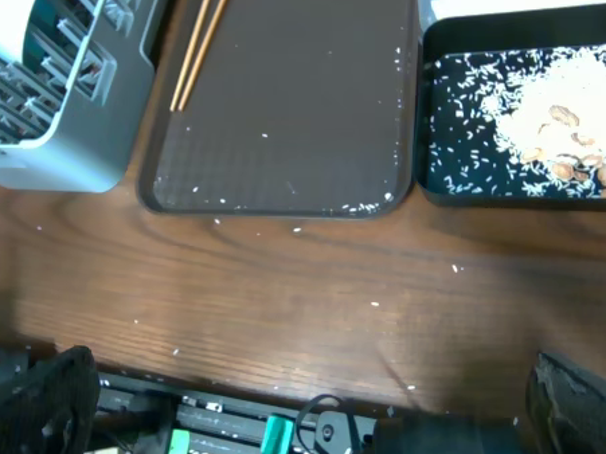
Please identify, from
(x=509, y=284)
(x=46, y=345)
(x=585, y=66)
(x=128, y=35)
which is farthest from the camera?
(x=128, y=35)

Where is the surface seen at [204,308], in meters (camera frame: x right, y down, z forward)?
(-0.095, 0.079, 0.423)

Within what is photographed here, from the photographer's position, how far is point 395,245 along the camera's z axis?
0.389 meters

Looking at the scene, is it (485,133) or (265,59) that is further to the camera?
(265,59)

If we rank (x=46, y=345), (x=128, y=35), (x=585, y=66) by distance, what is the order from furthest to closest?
1. (x=128, y=35)
2. (x=46, y=345)
3. (x=585, y=66)

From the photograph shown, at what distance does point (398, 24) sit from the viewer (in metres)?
0.469

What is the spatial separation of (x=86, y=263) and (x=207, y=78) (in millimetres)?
256

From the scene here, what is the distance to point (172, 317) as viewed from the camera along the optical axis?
43.0 cm

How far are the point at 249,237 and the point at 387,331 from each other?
6.38 inches

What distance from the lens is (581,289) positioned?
334 mm

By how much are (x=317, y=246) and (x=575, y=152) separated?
23.7cm

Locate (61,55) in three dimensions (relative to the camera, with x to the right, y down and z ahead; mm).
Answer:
(-289, -205, 520)

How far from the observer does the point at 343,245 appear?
0.403 metres

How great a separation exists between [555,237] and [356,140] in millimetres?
198

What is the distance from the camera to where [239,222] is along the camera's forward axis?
1.455 ft

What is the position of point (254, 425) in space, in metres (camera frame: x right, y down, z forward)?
(-0.040, 0.166, 0.365)

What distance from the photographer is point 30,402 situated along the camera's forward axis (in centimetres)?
7.5

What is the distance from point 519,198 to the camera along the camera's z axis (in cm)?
35.6

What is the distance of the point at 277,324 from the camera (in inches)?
15.61

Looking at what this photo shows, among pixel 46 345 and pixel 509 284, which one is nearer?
pixel 509 284

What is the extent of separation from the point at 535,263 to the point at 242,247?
26.2 cm

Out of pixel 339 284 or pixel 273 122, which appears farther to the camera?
pixel 273 122

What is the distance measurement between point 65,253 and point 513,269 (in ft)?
1.531
